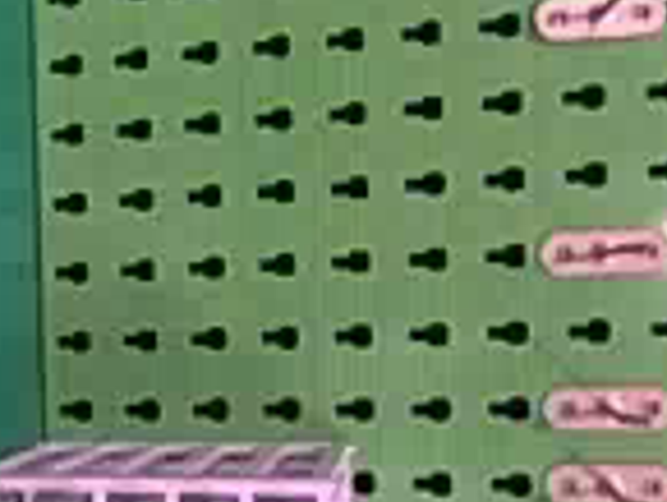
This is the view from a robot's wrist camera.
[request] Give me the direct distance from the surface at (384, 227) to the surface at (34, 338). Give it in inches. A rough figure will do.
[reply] About 10 inches
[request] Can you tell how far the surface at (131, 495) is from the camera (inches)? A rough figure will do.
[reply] About 21 inches
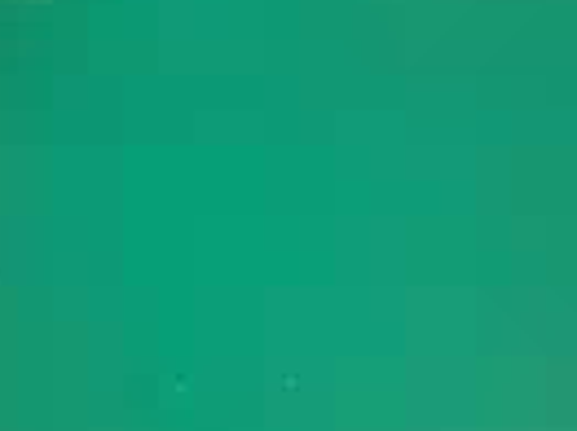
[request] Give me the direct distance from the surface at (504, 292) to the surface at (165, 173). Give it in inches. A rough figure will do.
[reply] About 6 inches
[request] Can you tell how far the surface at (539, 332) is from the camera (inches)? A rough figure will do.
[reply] About 15 inches
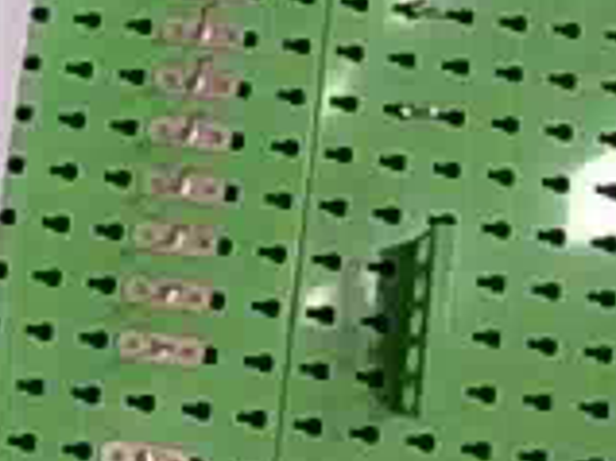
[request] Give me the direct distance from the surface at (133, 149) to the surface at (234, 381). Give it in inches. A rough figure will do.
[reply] About 9 inches
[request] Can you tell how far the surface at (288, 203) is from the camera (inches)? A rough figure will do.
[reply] About 32 inches
